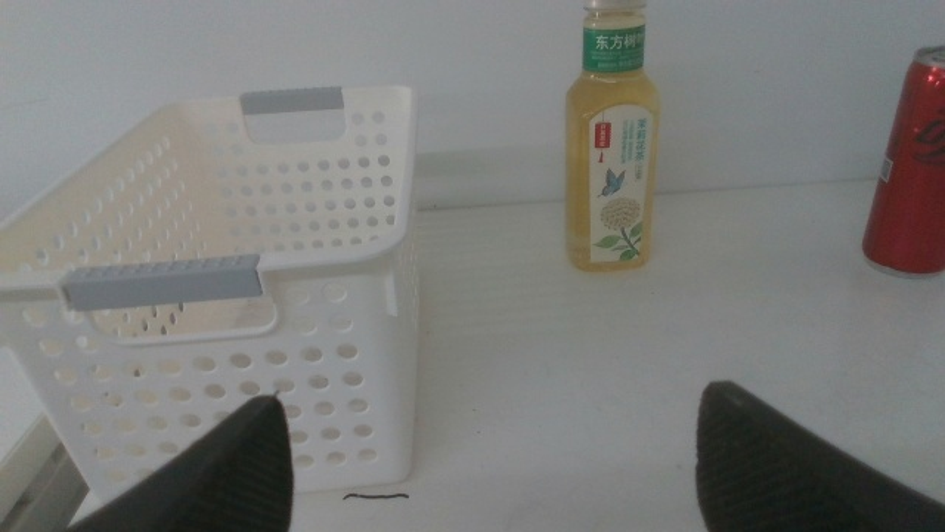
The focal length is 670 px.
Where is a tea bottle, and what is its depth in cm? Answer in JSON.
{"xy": [612, 155], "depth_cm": 46.6}
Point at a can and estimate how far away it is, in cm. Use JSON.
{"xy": [913, 169], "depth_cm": 43.6}
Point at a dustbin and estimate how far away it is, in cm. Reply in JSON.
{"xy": [222, 296], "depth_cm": 25.5}
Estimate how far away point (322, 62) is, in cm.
57.0
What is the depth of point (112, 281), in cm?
24.8
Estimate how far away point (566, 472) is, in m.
0.346
